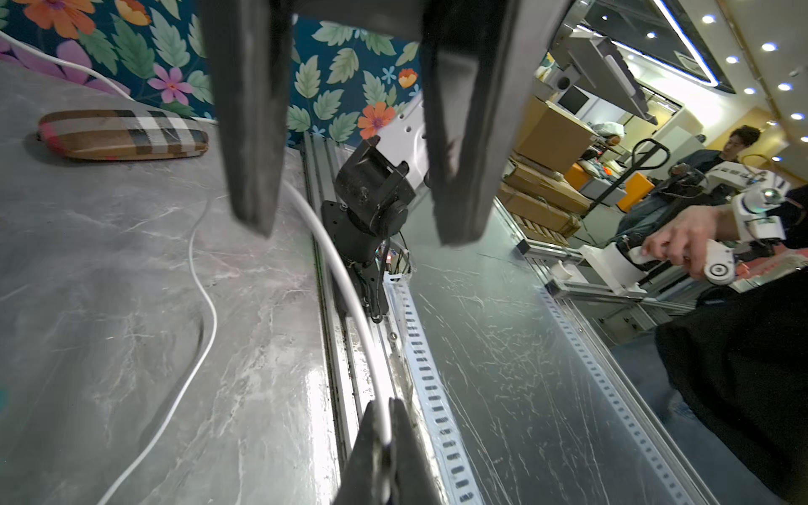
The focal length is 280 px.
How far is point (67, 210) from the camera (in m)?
0.286
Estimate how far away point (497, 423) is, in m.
0.350
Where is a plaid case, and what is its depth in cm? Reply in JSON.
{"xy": [133, 134], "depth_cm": 34.5}
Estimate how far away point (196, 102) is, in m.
0.509
